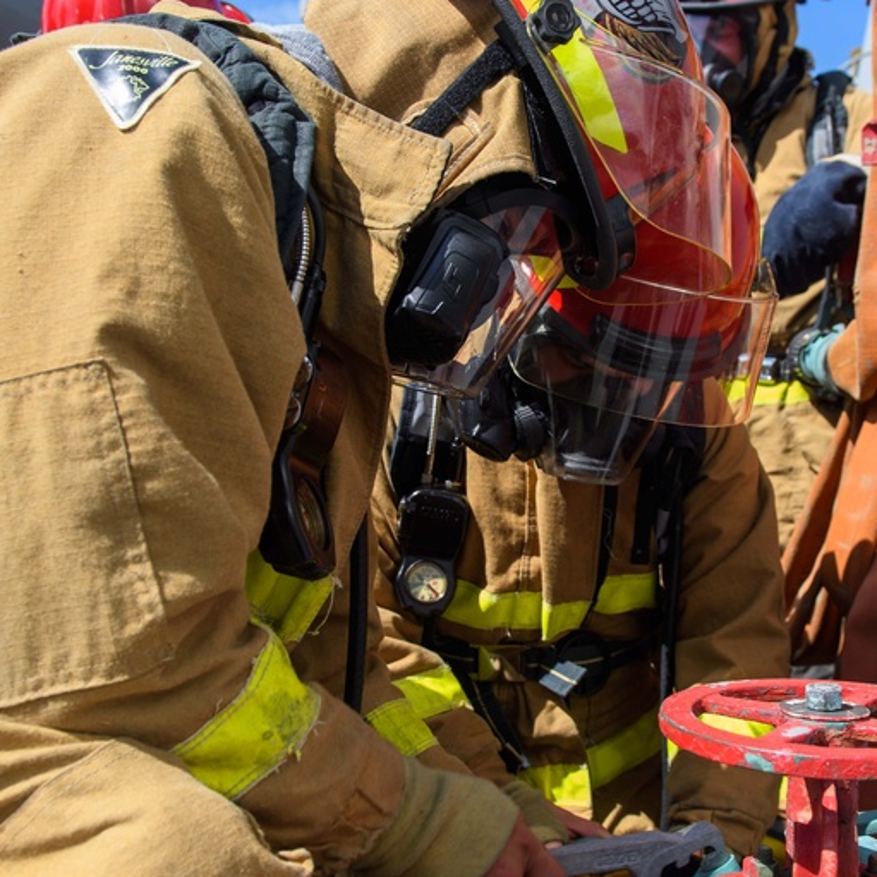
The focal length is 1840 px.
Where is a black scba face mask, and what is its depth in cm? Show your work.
Location: (567, 417)
Edge pixels: (460, 412), (659, 414)
Size in pixels = √((659 - 460)² + (414 - 412)²) = 199 px
Real size ≈ 19.0 cm
Depth = focal length × real size / size in pixels = 1840 × 19.0 / 199 = 175.7 cm
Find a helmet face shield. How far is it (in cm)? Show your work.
Location: (656, 145)
Edge pixels: (580, 28), (731, 272)
Size in pixels = √((731 - 580)² + (272 - 28)²) = 287 px
Real size ≈ 22.3 cm
Depth = focal length × real size / size in pixels = 1840 × 22.3 / 287 = 143.0 cm
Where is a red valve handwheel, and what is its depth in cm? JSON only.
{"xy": [822, 733], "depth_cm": 118.3}
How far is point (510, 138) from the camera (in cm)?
128.1
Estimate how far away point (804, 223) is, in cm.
220.9
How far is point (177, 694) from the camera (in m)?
1.082
